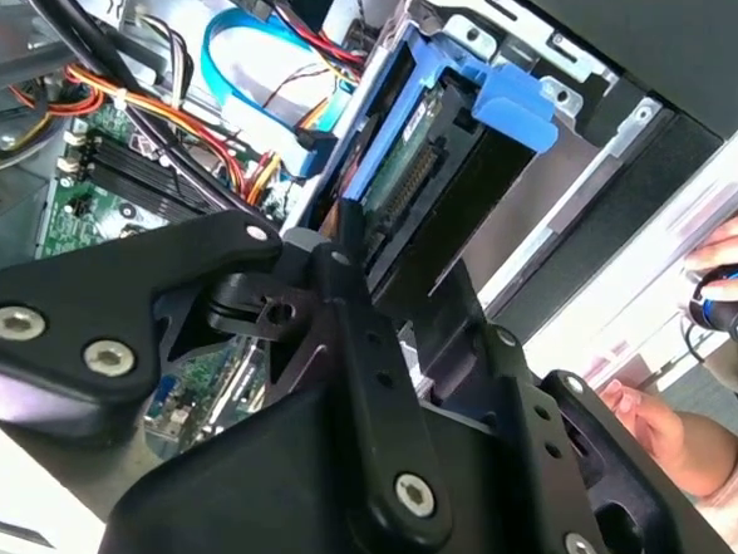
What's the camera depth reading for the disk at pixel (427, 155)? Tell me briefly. 13.1 cm.
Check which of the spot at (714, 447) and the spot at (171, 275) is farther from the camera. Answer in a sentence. The spot at (714, 447) sits farther back.
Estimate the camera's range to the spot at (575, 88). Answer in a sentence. It's roughly 15.8 cm from the lens.
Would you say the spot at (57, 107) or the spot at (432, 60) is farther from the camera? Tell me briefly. Farther: the spot at (57, 107)
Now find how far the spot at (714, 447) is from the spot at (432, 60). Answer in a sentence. My estimate is 56.1 cm.
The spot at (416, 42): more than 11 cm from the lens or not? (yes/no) Yes.
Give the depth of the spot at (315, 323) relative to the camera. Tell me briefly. Maybe 10.1 cm.
